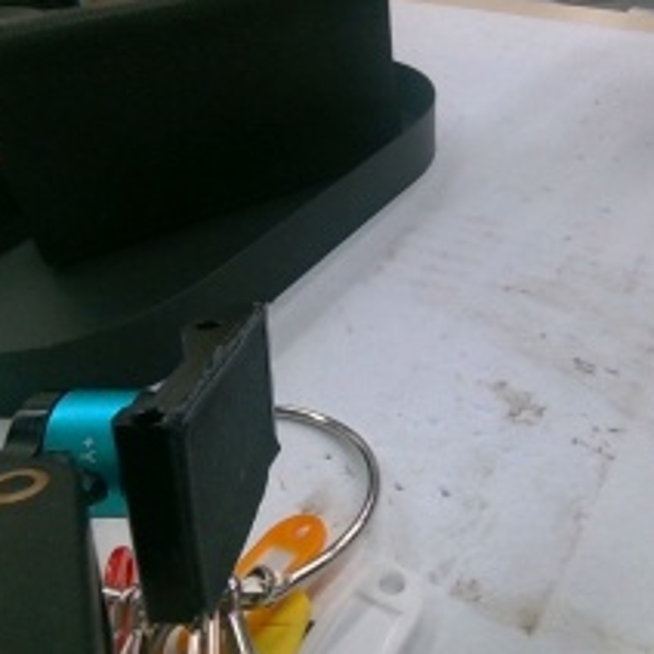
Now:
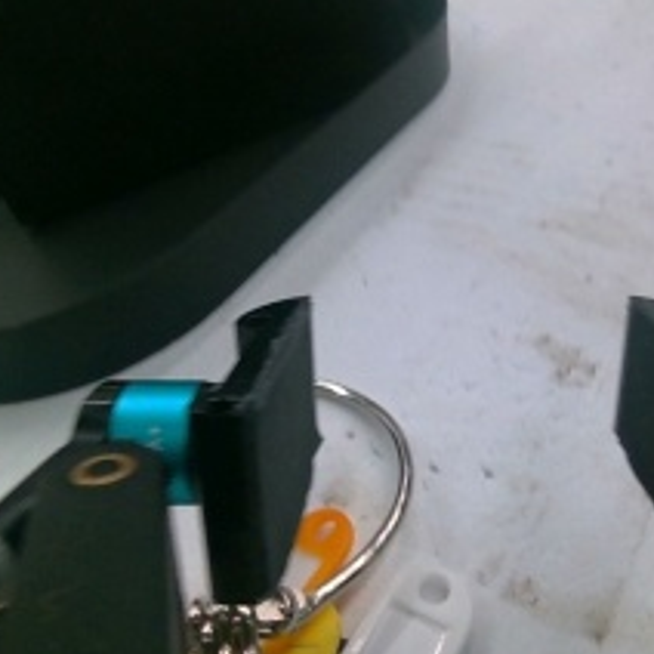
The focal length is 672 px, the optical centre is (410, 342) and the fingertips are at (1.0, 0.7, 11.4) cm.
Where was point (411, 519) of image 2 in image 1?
[376, 527]
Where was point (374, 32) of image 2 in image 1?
[371, 117]
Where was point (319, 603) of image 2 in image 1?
[293, 583]
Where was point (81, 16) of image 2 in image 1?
[119, 88]
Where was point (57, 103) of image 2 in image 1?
[89, 158]
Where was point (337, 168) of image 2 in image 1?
[332, 230]
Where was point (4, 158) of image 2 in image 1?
[39, 204]
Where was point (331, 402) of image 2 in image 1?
[313, 428]
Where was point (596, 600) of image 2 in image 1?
[529, 599]
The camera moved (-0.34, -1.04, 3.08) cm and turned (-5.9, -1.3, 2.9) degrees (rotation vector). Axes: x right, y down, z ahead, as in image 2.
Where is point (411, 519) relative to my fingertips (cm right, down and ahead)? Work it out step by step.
In image 1: (376, 527)
Lens distortion: small
With the camera's turn undone = (376, 527) rotated by (5.9, 1.3, -2.9) degrees = (399, 455)
Disparity in y = 455 - 519 = -64 px
Pixels from centre = 455 - 342 = 113 px
Depth = (focal length * move down - pixels from centre * move ahead) / disparity = (672 * (-1.04) - 113 * 3.08) / (-64) = (-698.88 - 348.04) / (-64) = -1046.92 / (-64) = 16.4 cm
Right of the camera = (x - centre x) * depth / focal length = (411 - 410) * 16.4 / 672 = 0.0 cm
Down from the camera = (y - centre y) * depth / focal length = (519 - 342) * 16.4 / 672 = 4.3 cm
From the fingertips = (right, down, depth) - fingertips = (0.0, 4.3, 16.4) - (1.0, 0.7, 11.4) = (-1.0, 3.6, 5.0) cm
Would the fingertips close on that exact spot? no
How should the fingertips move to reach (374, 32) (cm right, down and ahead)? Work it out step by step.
In image 1: (371, 117)
Lens distortion: small
With the camera's turn undone = (371, 117) rotated by (5.9, 1.3, -2.9) degrees = (371, 39)
Disparity in y = 39 - 32 = 7 px, too small to triangulate
Estimated depth ~ 30.1 cm
Right of the camera = (x - centre x) * depth / focal length = (374 - 410) * 30.1 / 672 = -1.6 cm
Down from the camera = (y - centre y) * depth / focal length = (32 - 342) * 30.1 / 672 = -13.9 cm
From the fingertips = (right, down, depth) - fingertips = (-1.6, -13.9, 30.1) - (1.0, 0.7, 11.4) = (-2.6, -14.6, 18.7) cm
Would the fingertips close on that exact spot? no
